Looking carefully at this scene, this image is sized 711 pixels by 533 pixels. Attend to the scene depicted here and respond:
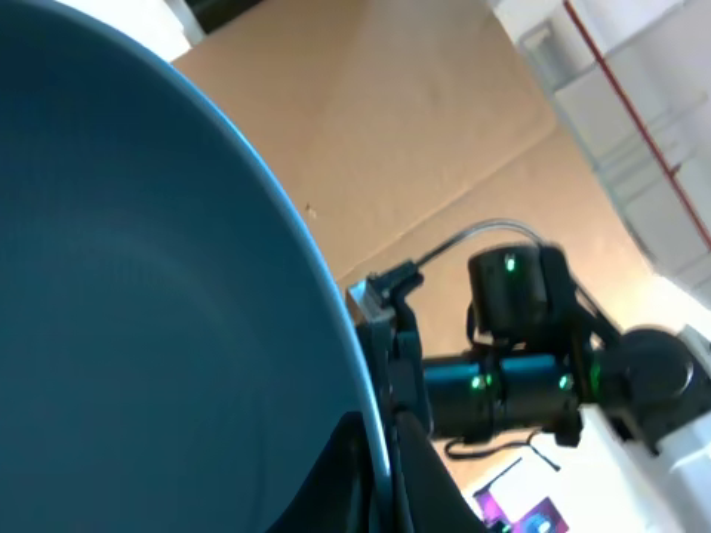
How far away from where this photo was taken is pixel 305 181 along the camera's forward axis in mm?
713

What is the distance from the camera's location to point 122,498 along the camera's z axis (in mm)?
145

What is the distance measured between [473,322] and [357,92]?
45.3 centimetres

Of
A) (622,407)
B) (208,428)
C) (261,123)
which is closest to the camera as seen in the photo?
(208,428)

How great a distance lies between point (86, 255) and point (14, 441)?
63mm

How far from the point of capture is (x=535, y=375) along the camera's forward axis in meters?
0.325

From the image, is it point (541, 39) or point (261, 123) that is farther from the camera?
point (541, 39)

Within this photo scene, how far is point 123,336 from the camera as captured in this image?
0.141m

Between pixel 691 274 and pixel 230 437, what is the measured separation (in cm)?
309.5

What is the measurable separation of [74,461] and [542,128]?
2.465 feet

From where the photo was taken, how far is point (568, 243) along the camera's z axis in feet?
2.472

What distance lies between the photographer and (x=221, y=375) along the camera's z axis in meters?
0.134

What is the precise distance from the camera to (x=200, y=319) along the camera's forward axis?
135 millimetres

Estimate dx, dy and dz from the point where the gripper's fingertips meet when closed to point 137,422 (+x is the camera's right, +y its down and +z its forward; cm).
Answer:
(-6.7, 1.2, 4.7)

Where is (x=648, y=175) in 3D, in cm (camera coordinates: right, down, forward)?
(156.5, -48.7, 247.9)

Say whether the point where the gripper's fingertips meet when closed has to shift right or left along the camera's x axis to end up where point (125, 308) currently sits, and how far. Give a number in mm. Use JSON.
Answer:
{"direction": "left", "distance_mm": 70}

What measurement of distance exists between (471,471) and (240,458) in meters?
0.719

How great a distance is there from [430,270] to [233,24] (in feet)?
1.492

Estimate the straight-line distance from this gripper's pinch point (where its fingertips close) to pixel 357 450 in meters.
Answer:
0.019

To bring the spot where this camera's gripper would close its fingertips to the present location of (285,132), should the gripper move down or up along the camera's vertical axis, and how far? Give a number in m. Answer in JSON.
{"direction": "up", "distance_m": 0.228}

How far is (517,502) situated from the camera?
7.698ft

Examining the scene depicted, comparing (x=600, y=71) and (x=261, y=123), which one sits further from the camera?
(x=600, y=71)

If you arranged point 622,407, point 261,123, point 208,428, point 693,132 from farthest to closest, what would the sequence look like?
1. point 693,132
2. point 261,123
3. point 622,407
4. point 208,428

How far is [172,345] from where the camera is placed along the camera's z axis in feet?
0.453

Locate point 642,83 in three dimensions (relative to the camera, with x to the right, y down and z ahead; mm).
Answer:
(1503, -960, 2428)

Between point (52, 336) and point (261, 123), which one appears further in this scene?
point (261, 123)

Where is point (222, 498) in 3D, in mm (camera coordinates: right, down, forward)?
(-37, 65, 136)
